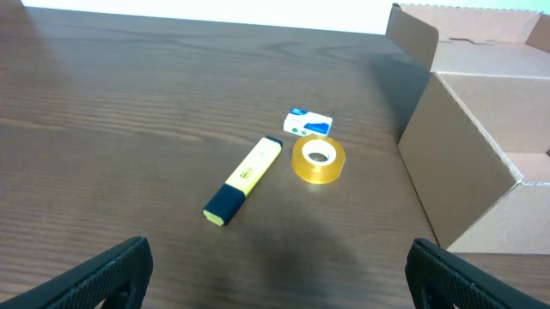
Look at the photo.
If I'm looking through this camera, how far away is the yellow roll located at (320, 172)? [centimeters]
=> Roughly 28.1 cm.
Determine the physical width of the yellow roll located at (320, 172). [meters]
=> Roughly 0.054 m.
